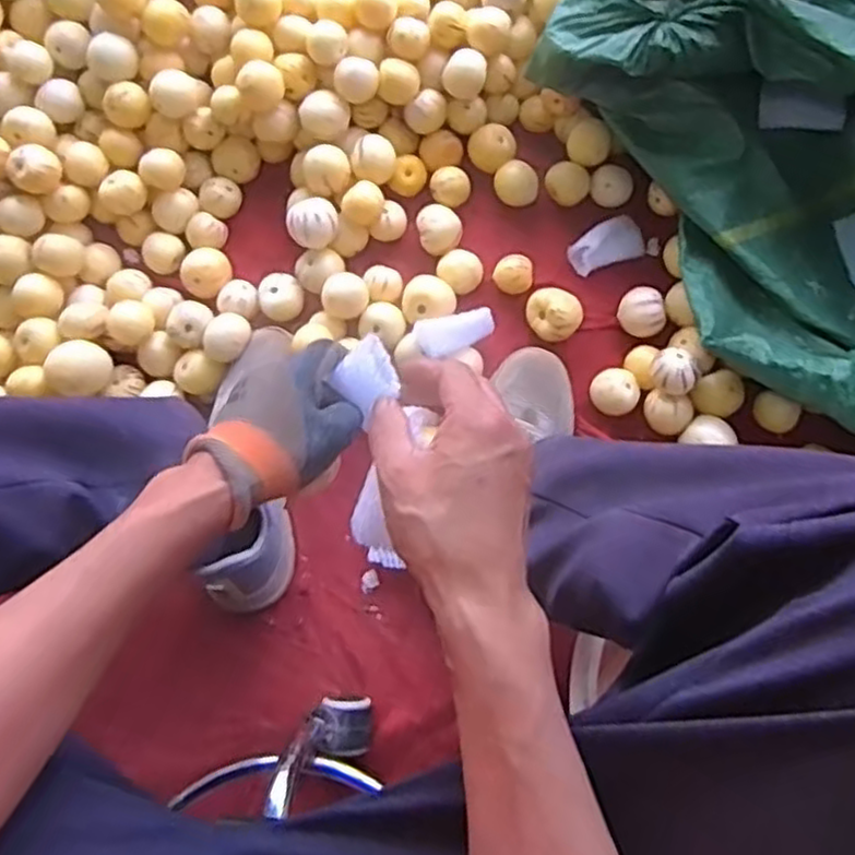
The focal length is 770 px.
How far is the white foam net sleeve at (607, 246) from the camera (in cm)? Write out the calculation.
Opposite edges: (567, 259), (642, 233)
Real size ≈ 8.9 cm
Size in pixels = sqrt((642 - 567)^2 + (259 - 233)^2) = 79 px
Distance from the camera = focal length * real size / size in pixels = 770 * 8.9 / 79 = 86.7 cm
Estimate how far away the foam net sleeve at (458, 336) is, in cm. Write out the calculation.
Opposite edges: (414, 343), (494, 325)
Real size ≈ 8.8 cm
Size in pixels = sqrt((494 - 414)^2 + (343 - 325)^2) = 82 px
Distance from the camera = focal length * real size / size in pixels = 770 * 8.8 / 82 = 82.6 cm
